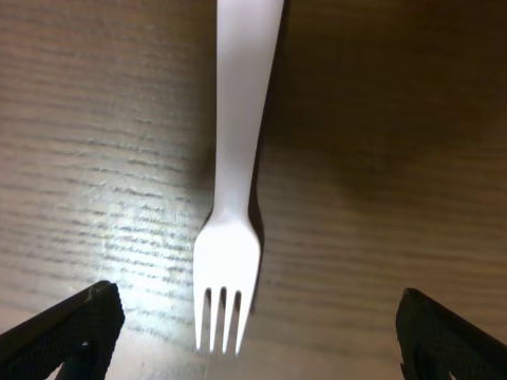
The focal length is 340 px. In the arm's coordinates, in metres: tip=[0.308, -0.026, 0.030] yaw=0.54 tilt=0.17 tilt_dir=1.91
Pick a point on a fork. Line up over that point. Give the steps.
Fork: pixel (226, 264)
Where the gripper would land: (251, 252)
Error right in the picture ~ -0.009 m
Error up in the picture ~ -0.006 m
Picture right, in the arm's axes = (cos(yaw), sin(yaw)) = (cos(0.54), sin(0.54)) = (0.858, 0.514)
Picture up, in the arm's axes = (-sin(yaw), cos(yaw)) = (-0.514, 0.858)
Move = error right * picture right + error up * picture up = -0.009 * (0.858, 0.514) + (-0.006) * (-0.514, 0.858) = (-0.005, -0.010) m
Target = tip + move = (0.308, -0.026) + (-0.005, -0.010) = (0.303, -0.036) m
Distance to move = sqrt((-0.005)**2 + (-0.010)**2) = 0.011 m
Lined up before moving (within 0.02 m)? 0.011 < 0.02, so yes
